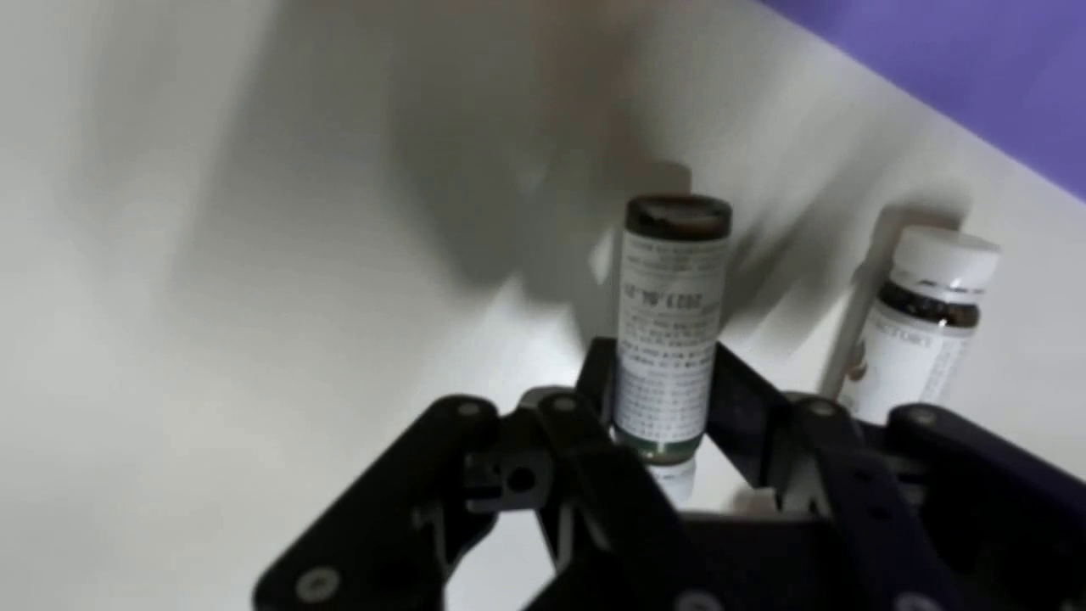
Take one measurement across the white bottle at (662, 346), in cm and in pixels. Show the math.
True size ≈ 2.3 cm
Endpoints: (617, 342), (714, 352)
Size in the image = √((714 - 617)² + (352 - 342)²) = 98 px
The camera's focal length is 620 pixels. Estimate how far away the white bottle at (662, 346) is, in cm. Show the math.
Distance from the camera = focal length · true size / size in the image = 620 · 2.3 / 98 = 14.6 cm
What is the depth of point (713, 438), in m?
0.16
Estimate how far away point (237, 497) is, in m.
0.20
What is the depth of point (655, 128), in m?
0.16
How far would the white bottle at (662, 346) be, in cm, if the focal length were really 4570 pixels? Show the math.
Distance from the camera = focal length · true size / size in the image = 4570 · 2.3 / 98 = 107.3 cm
